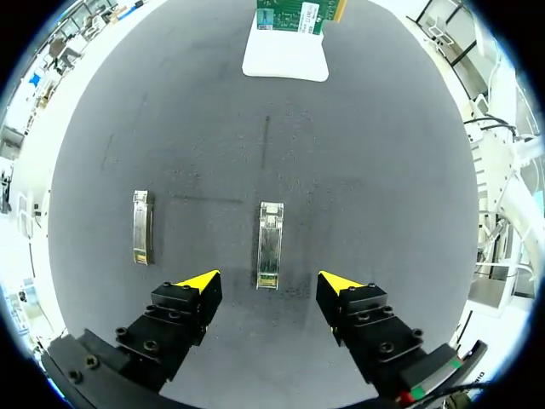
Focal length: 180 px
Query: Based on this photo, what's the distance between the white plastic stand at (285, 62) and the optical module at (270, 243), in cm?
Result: 16.1
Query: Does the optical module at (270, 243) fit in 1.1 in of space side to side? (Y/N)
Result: Y.
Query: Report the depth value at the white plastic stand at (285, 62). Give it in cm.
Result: 12.9
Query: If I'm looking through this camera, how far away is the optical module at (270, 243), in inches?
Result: 4.5
